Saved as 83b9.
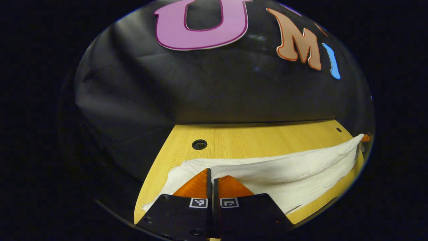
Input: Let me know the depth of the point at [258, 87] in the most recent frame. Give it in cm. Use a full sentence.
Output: The estimated depth of the point at [258, 87] in the most recent frame from the camera is 33.6 cm.
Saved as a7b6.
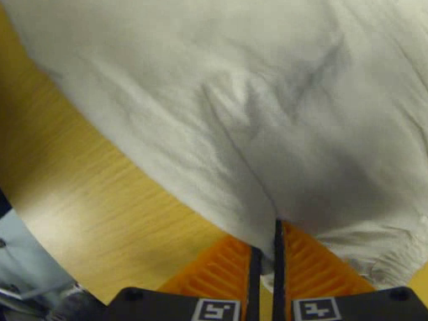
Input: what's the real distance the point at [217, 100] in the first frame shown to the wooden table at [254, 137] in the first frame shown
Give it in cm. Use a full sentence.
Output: The point at [217, 100] in the first frame shown and the wooden table at [254, 137] in the first frame shown are 21.4 cm apart.
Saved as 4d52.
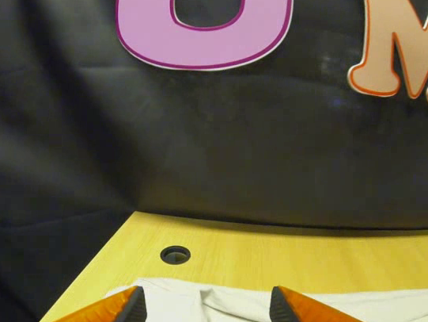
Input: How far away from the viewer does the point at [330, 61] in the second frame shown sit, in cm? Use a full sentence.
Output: The range from the camera to the point at [330, 61] in the second frame shown is 13.3 cm.
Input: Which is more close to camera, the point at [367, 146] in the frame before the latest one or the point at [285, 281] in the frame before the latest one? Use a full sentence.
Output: Of the point at [367, 146] in the frame before the latest one and the point at [285, 281] in the frame before the latest one, the shallower in depth is the point at [285, 281] in the frame before the latest one.
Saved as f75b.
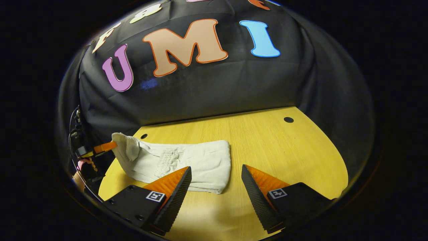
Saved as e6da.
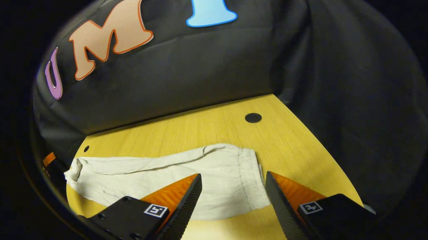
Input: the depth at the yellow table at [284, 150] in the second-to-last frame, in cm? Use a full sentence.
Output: The range from the camera to the yellow table at [284, 150] in the second-to-last frame is 32.1 cm.
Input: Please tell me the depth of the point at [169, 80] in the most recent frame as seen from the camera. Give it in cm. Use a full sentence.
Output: Seen from the camera, the point at [169, 80] in the most recent frame lies at a depth of 43.0 cm.
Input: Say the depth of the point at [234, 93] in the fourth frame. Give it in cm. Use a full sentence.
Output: Judging by eye, the point at [234, 93] in the fourth frame is 51.0 cm from the camera.
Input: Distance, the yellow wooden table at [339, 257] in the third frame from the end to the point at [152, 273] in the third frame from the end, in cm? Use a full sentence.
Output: The yellow wooden table at [339, 257] in the third frame from the end and the point at [152, 273] in the third frame from the end sit about 34.4 cm from each other.
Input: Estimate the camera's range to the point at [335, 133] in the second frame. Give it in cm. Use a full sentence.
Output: The image puts the point at [335, 133] in the second frame at a depth of 14.0 cm.
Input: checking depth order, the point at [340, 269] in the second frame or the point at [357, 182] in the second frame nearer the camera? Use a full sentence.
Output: When the point at [340, 269] in the second frame and the point at [357, 182] in the second frame are compared by distance to the camera, the closer is the point at [340, 269] in the second frame.
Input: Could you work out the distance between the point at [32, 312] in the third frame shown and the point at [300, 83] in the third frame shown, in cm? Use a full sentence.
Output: The Euclidean distance from the point at [32, 312] in the third frame shown to the point at [300, 83] in the third frame shown measures 86.9 cm.
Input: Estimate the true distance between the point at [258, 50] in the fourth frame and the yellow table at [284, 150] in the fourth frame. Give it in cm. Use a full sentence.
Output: In the real scene, the point at [258, 50] in the fourth frame and the yellow table at [284, 150] in the fourth frame are separated by 51.5 cm, point to point.
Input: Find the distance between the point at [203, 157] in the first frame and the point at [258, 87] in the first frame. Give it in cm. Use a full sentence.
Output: A string stretched from the point at [203, 157] in the first frame to the point at [258, 87] in the first frame would measure 32.4 cm.
